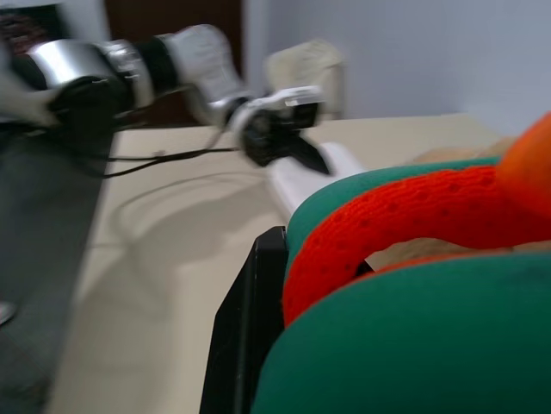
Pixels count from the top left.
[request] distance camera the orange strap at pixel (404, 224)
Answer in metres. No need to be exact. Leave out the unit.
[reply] 0.06
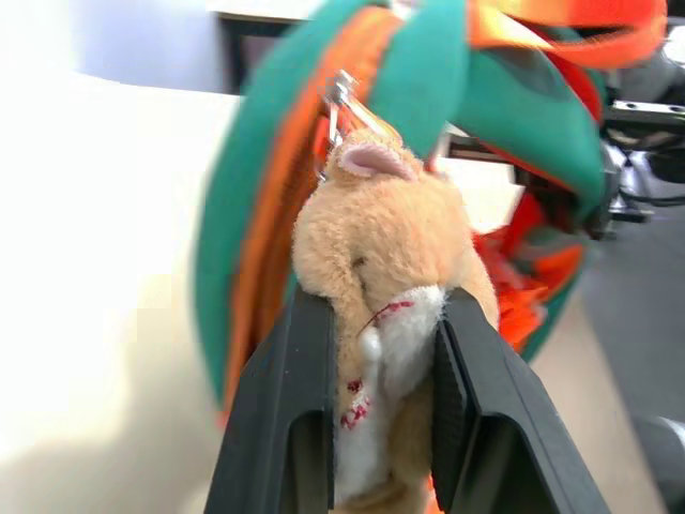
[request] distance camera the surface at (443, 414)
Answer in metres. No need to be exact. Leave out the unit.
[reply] 0.07
